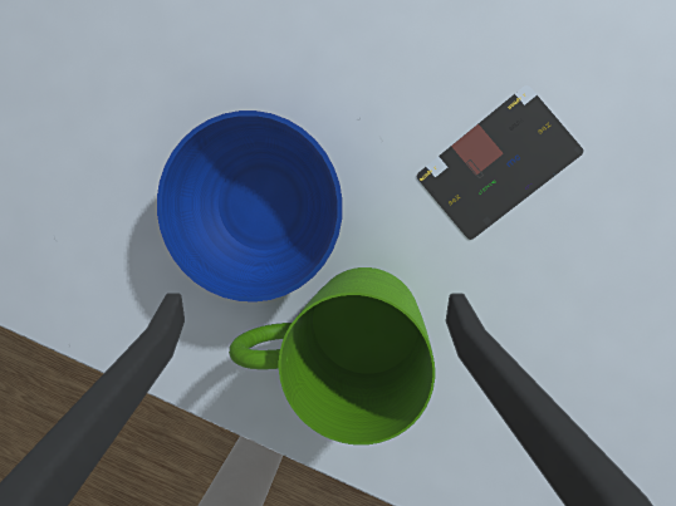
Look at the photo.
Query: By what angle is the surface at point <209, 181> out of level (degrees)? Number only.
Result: 43
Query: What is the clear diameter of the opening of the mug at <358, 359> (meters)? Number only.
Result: 0.074
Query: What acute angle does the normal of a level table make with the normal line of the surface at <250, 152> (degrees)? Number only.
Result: 39
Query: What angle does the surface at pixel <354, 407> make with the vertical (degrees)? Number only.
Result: 2
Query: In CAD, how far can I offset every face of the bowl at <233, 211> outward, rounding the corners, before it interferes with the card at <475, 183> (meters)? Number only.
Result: 0.055
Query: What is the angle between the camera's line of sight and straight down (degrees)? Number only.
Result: 10
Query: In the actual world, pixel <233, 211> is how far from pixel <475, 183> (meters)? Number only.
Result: 0.156
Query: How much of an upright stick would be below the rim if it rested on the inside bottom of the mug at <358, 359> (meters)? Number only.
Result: 0.088
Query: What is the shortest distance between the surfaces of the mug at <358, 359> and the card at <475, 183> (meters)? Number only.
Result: 0.048
